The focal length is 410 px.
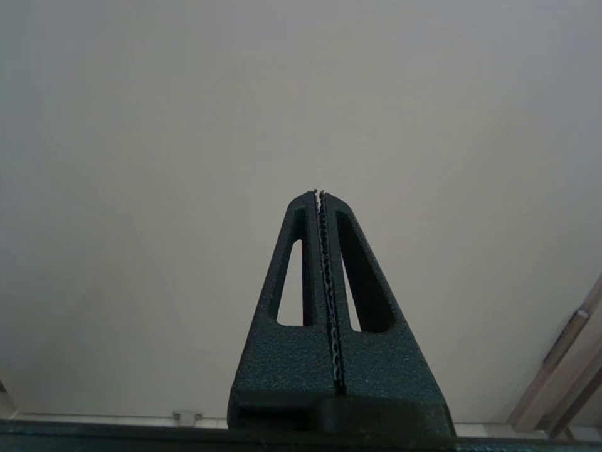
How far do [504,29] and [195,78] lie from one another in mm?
293

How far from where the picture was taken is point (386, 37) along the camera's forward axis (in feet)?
1.249

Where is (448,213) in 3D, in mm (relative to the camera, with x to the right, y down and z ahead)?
(177, -15, 500)

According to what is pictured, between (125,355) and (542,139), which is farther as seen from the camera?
(125,355)

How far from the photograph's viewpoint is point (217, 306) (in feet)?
1.900

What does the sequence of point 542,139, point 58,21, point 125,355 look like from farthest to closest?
1. point 125,355
2. point 542,139
3. point 58,21

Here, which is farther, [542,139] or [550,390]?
[550,390]

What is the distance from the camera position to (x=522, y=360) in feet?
2.212

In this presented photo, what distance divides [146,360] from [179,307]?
0.144 meters

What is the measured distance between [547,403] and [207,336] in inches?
23.39

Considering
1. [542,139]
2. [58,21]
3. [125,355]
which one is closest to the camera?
[58,21]

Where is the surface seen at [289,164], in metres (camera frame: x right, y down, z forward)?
(-0.014, -0.068, 0.453)

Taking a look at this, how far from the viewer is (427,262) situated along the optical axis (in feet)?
1.784

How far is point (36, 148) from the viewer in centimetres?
42.9

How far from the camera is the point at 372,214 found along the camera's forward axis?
495 mm

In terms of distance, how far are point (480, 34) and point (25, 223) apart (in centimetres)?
54.7

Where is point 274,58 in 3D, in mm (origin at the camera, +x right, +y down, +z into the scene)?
(-26, -160, 386)

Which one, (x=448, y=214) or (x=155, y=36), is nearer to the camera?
(x=155, y=36)

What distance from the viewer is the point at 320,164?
1.492 ft

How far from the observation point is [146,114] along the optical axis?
0.412 m

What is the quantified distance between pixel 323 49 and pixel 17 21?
283 millimetres

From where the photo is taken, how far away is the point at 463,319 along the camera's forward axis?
61.4cm

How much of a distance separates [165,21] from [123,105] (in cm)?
9.6
